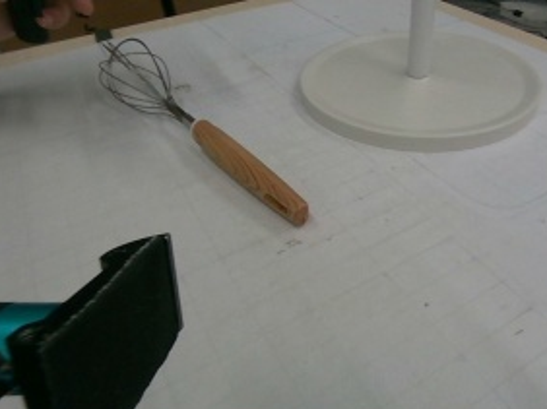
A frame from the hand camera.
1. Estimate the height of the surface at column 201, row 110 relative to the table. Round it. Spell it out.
zero centimetres
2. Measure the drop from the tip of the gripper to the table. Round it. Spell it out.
nine centimetres
